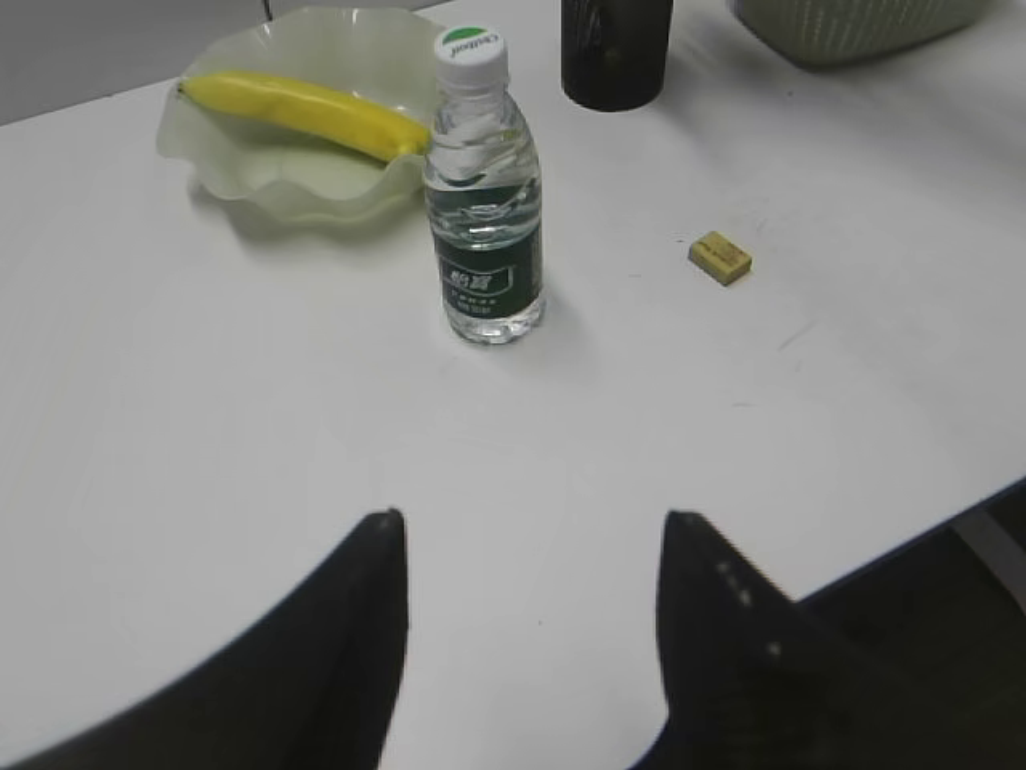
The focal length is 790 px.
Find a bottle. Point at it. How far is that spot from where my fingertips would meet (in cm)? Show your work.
Where the fingertips would meet: pixel (531, 590), depth ≈ 12.0 cm
Bottle: pixel (483, 209), depth ≈ 37.3 cm
Ahead = object depth − fingertip depth = 37.3 − 12.0 = 25.3 cm
Right of the fingertips ≈ -1.7 cm
Down from the fingertips ≈ -10.5 cm
Straight-line distance = √(ahead² + right² + down²) = √(25.3² + (-1.7)² + (-10.5)²) = 27.4 cm
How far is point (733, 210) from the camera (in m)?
0.510
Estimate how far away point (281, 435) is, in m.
0.418
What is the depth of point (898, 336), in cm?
44.2
